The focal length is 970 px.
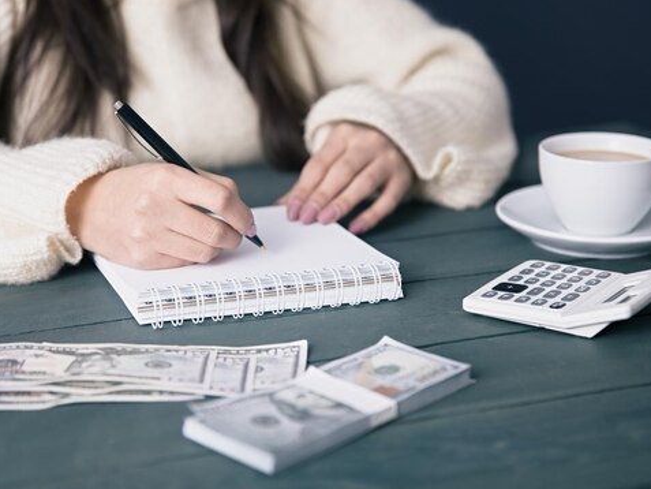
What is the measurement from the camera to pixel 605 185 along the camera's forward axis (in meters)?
0.98

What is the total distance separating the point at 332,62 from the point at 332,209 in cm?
53

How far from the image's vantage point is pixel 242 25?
4.84 feet

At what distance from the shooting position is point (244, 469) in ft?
2.03

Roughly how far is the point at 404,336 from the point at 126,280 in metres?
0.27

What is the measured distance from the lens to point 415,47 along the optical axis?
1.48m

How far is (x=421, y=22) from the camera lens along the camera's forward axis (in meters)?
1.53

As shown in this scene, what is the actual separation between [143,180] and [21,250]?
0.46ft

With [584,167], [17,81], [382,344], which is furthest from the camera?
[17,81]

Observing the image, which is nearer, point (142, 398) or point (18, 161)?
point (142, 398)

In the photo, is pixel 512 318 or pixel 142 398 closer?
pixel 142 398

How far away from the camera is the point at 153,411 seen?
69 centimetres

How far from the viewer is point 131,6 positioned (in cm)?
143

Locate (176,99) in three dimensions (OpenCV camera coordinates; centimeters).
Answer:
(-23, -22, 146)

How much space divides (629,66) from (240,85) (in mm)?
1273

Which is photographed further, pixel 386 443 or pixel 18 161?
pixel 18 161

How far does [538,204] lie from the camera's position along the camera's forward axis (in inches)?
45.2

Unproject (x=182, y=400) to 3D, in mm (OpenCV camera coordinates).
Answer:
(-105, 114, 707)

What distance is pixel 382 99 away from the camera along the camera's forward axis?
4.21 ft

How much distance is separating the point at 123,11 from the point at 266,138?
0.28 m

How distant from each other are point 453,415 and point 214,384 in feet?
0.58

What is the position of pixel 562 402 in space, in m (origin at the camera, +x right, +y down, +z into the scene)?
(0.17, 0.11, 0.71)

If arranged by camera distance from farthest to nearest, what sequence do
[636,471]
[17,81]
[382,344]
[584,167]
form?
1. [17,81]
2. [584,167]
3. [382,344]
4. [636,471]
